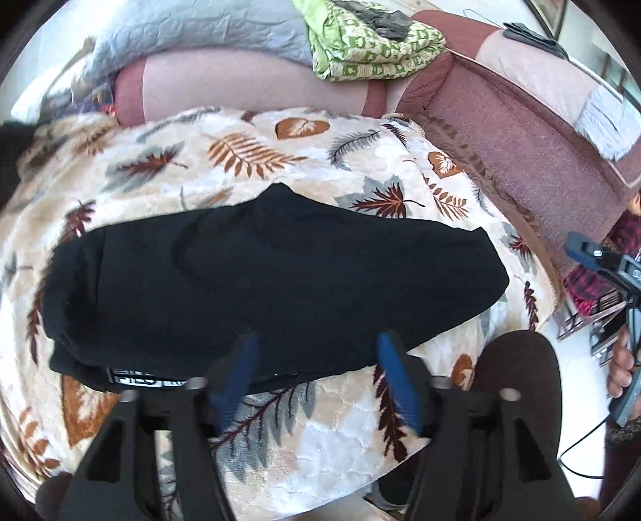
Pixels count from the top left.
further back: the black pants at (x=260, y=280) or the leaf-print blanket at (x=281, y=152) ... the leaf-print blanket
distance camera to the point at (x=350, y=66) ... 18 inches
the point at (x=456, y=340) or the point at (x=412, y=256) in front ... the point at (x=456, y=340)
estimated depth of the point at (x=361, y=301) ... 9 inches
